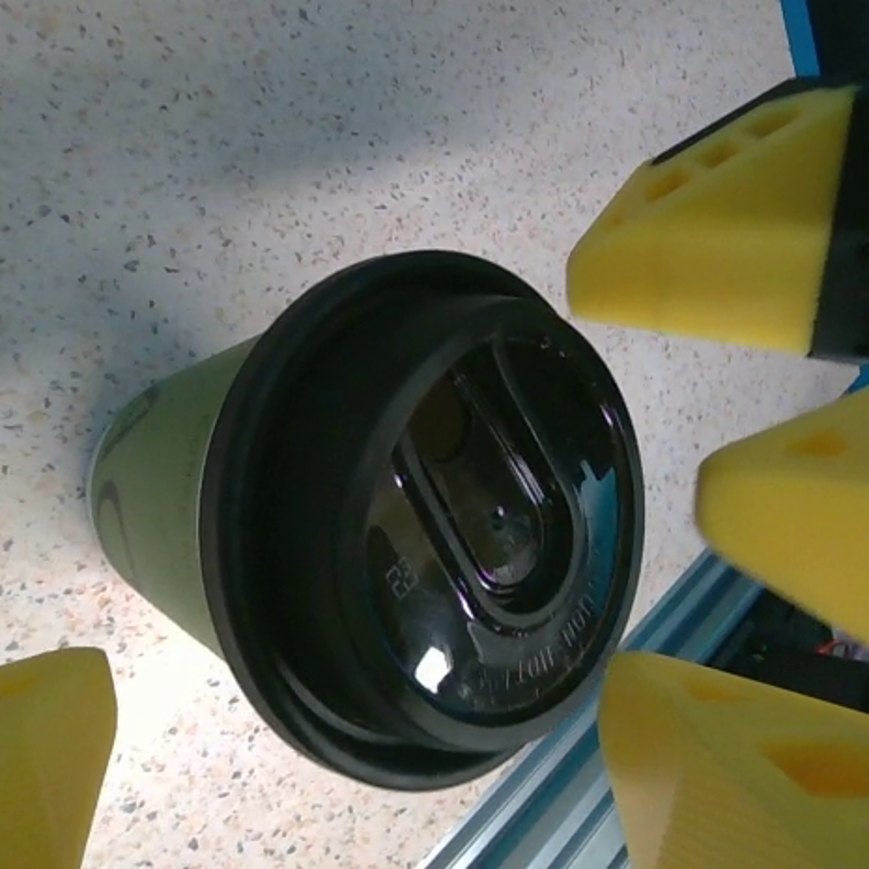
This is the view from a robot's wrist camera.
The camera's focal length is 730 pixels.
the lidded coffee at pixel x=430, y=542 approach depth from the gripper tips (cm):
2.1
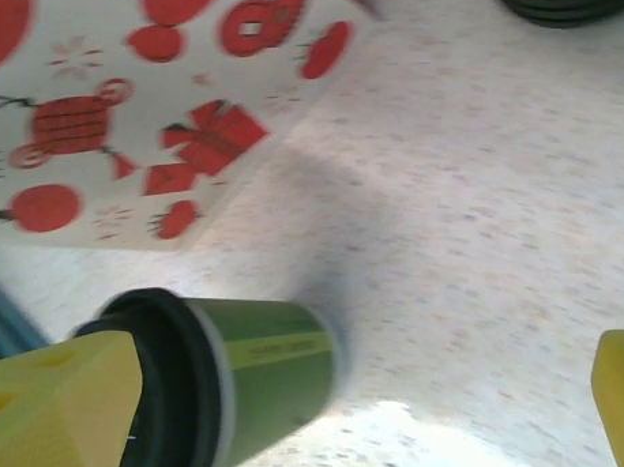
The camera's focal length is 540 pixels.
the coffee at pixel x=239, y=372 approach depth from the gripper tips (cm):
8.4
